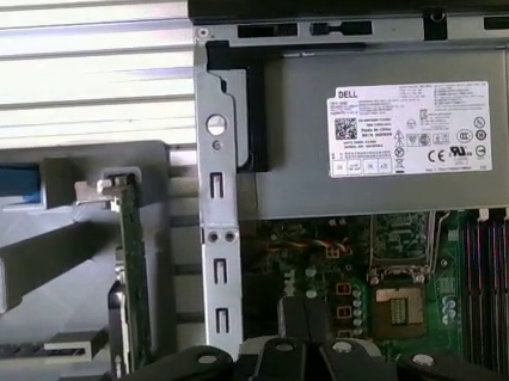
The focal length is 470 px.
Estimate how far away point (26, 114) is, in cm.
37.6
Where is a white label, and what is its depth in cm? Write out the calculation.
Pixel: (410, 131)
Edges: (329, 132), (490, 125)
Size in the image = √((490 − 329)² + (132 − 125)²) = 161 px
Real size ≈ 7.7 cm
Distance = focal length × real size / size in the image = 470 × 7.7 / 161 = 22.5 cm
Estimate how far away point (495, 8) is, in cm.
21.2
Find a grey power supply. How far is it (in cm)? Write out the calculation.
Pixel: (292, 174)
Edges: (384, 52), (392, 212)
Size in the image = √((392 − 384)² + (212 − 52)²) = 160 px
Real size ≈ 7.5 cm
Distance = focal length × real size / size in the image = 470 × 7.5 / 160 = 22.0 cm
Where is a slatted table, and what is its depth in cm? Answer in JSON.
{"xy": [30, 54], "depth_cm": 37.6}
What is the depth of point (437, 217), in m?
0.357
